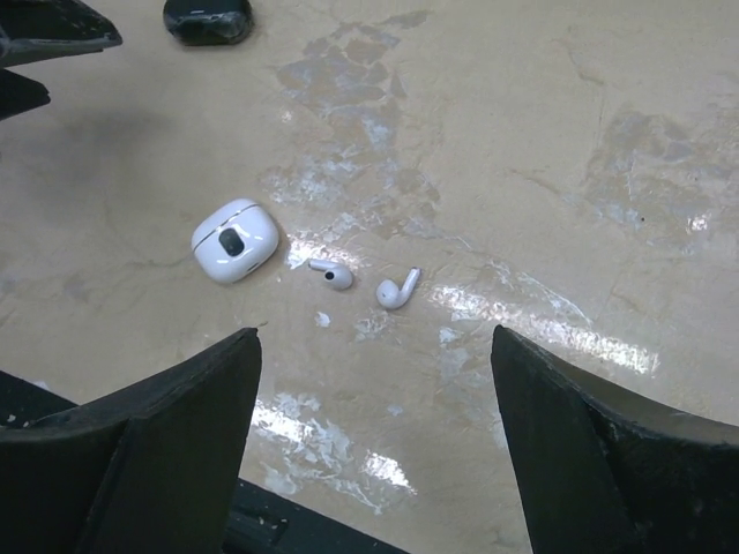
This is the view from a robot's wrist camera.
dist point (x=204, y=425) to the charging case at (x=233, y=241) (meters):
0.194
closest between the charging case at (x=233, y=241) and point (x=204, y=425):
point (x=204, y=425)
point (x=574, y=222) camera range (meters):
0.275
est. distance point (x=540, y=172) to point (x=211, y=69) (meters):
0.251
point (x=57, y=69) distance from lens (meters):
0.361
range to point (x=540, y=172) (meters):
0.285
